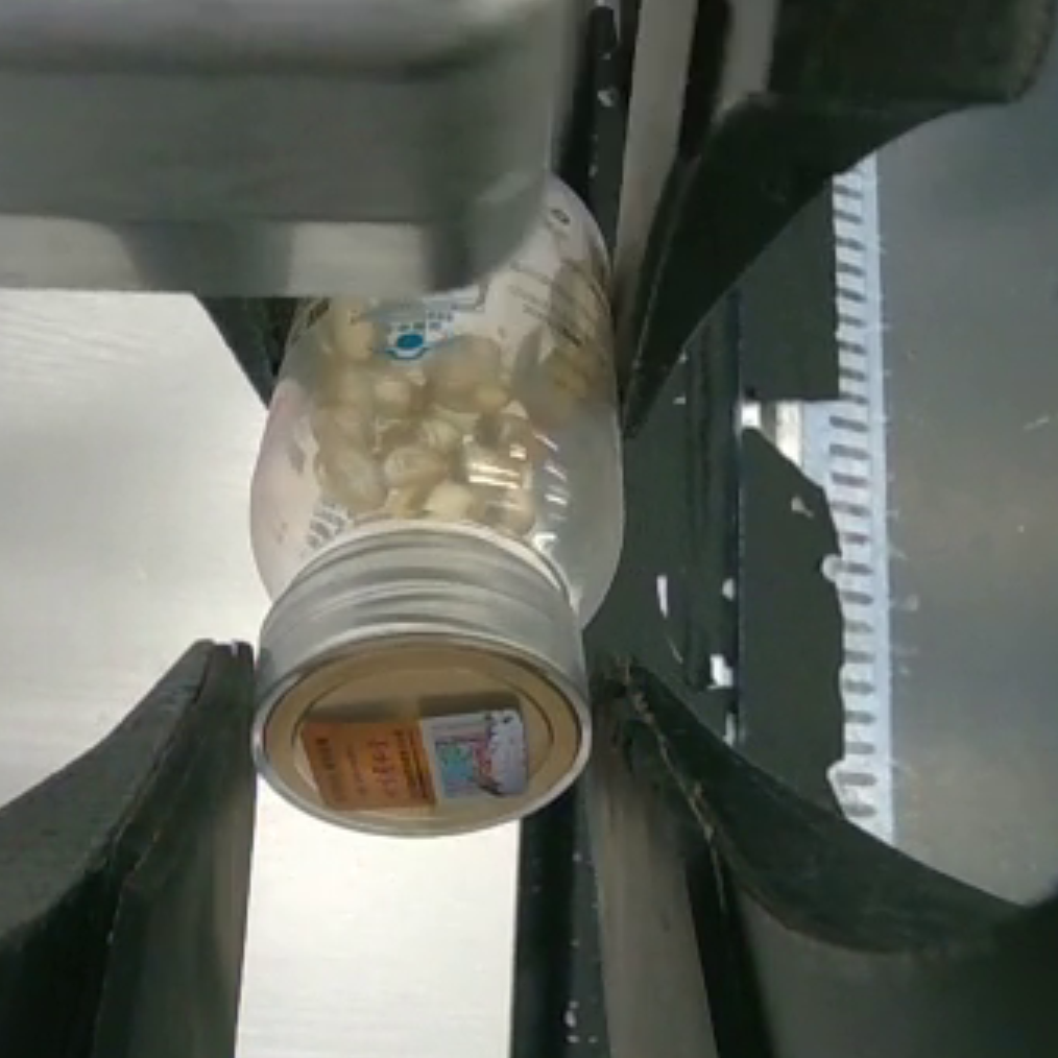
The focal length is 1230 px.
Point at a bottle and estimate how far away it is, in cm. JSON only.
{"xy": [436, 477], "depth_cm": 14.9}
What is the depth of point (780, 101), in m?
0.11
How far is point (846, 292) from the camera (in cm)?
47.9
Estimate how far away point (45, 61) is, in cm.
4.3
